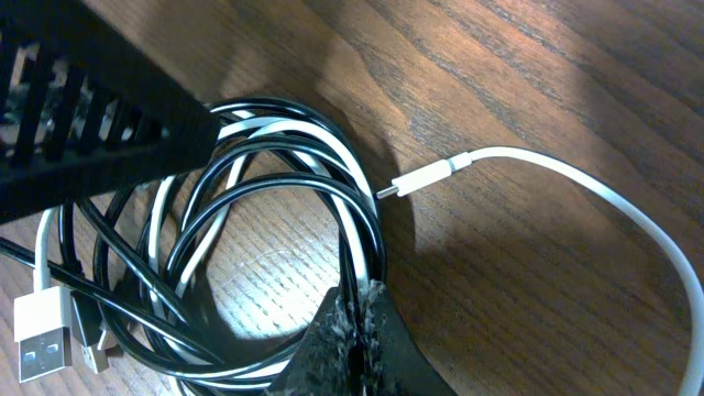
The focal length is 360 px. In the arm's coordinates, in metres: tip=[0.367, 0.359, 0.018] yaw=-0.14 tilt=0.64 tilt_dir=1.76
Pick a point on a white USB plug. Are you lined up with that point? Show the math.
White USB plug: at (39, 341)
Going straight down, the gripper lands at: (364, 314)
Error right in the image ~ -0.108 m
Error up in the image ~ -0.011 m
Image right, in the arm's axes = (cos(yaw), sin(yaw)) = (cos(-0.14), sin(-0.14)) = (0.990, -0.140)
Image up, in the arm's axes = (-sin(yaw), cos(yaw)) = (0.140, 0.990)
Move = error right * image right + error up * image up = -0.108 * (0.990, -0.140) + (-0.011) * (0.140, 0.990) = (-0.108, 0.004) m
New position = tip + move = (0.367, 0.359) + (-0.108, 0.004) = (0.259, 0.363) m
Distance to move = sqrt((-0.108)**2 + 0.004**2) = 0.108 m
Lined up (within 0.02 m)? 0.108 >= 0.02, so no
